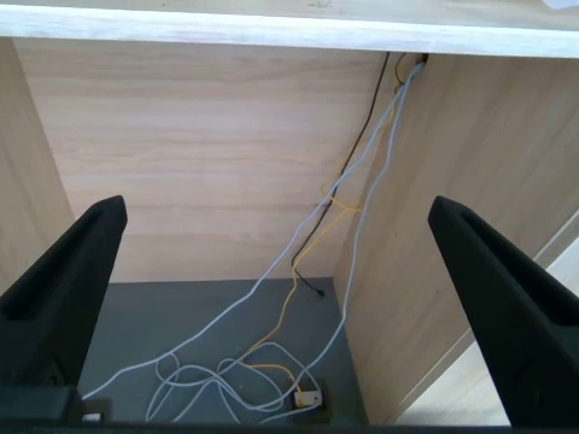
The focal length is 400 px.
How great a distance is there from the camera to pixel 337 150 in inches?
37.57

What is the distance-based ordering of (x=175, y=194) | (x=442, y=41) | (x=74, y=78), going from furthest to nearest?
1. (x=175, y=194)
2. (x=74, y=78)
3. (x=442, y=41)

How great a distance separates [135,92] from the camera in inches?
30.66

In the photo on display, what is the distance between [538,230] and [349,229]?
0.62 meters

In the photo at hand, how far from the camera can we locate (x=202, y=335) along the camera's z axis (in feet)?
3.62

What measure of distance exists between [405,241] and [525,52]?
0.59 metres

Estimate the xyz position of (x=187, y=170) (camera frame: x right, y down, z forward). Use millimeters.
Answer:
(-237, -106, 929)

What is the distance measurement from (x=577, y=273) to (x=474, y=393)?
1.260 ft

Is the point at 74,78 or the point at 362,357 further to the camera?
the point at 362,357

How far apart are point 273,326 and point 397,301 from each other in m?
0.40

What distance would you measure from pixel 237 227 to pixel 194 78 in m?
0.42

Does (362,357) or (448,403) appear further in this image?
(362,357)

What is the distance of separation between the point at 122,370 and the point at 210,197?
1.655 feet

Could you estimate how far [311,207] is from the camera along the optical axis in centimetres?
107.3

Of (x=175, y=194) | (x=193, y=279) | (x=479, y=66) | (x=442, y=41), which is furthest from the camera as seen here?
(x=193, y=279)

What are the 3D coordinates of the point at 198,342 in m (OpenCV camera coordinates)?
(-0.250, 0.347, 1.089)

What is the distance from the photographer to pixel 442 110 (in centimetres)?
73.0

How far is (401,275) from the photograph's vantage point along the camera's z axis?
34.27 inches

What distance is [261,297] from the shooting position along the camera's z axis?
1.21m

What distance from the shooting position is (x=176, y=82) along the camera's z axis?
2.559 ft

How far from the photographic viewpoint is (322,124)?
2.952 ft

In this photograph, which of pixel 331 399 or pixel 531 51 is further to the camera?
pixel 331 399

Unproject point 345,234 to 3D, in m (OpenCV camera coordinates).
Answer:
(0.154, 0.051, 1.155)
